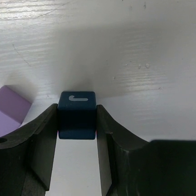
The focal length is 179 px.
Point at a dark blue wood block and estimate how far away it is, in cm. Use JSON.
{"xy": [76, 113], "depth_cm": 13.2}
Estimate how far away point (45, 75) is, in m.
0.151
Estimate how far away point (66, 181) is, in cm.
21.1
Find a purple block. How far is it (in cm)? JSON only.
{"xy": [2, 111], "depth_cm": 13.3}
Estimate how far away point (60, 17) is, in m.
0.131
